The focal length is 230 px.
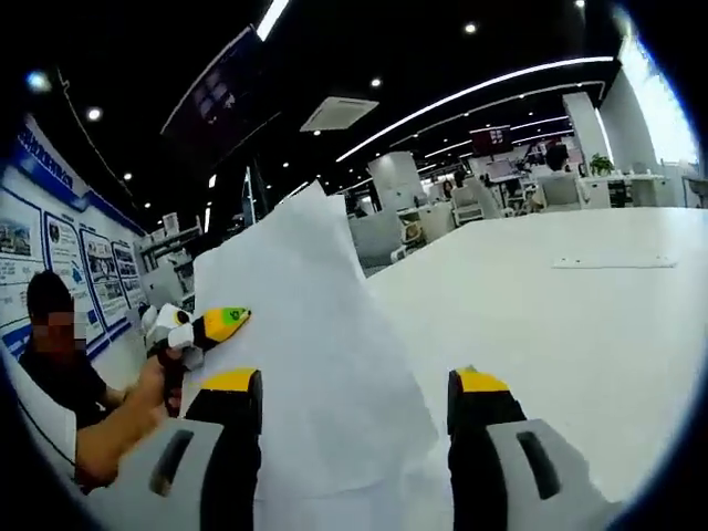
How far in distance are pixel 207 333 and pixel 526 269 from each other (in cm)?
48.8

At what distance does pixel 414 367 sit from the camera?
0.233 meters

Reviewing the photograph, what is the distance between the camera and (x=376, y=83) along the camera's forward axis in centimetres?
240.7

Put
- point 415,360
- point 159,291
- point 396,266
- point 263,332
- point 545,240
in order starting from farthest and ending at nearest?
1. point 159,291
2. point 396,266
3. point 545,240
4. point 415,360
5. point 263,332

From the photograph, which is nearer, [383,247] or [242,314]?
[242,314]

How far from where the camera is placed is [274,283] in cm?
21.3

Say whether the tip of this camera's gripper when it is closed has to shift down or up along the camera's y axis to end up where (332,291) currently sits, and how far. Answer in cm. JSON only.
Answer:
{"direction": "up", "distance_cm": 3.6}

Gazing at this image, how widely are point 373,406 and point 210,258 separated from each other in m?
0.260

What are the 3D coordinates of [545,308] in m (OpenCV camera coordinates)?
(0.248, 0.051, 0.223)

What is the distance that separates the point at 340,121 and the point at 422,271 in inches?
137.88

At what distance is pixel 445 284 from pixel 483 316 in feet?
0.497

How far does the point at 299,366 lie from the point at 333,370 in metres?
0.028

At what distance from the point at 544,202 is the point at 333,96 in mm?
2719

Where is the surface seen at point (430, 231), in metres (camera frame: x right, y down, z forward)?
(1.218, -0.589, 3.562)

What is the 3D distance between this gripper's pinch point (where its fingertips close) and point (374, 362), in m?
0.046

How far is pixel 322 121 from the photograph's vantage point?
9.674 ft

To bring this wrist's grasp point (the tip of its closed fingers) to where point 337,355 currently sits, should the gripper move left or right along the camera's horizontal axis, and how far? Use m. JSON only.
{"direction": "left", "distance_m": 0.024}

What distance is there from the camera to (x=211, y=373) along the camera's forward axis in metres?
0.188

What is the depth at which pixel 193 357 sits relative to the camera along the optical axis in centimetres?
19.1

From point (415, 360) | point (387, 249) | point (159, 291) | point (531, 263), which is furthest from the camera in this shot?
point (159, 291)

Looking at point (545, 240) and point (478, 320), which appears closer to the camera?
point (478, 320)

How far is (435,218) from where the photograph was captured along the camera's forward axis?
3.470 metres

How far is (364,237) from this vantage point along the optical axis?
222.2cm

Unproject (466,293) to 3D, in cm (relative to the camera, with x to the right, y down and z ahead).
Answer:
(18.6, 4.2, 35.7)

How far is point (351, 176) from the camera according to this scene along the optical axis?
5425mm

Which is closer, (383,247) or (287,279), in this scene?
(287,279)

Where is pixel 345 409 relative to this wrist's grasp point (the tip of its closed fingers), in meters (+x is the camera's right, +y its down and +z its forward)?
(-0.018, 0.053, 0.027)
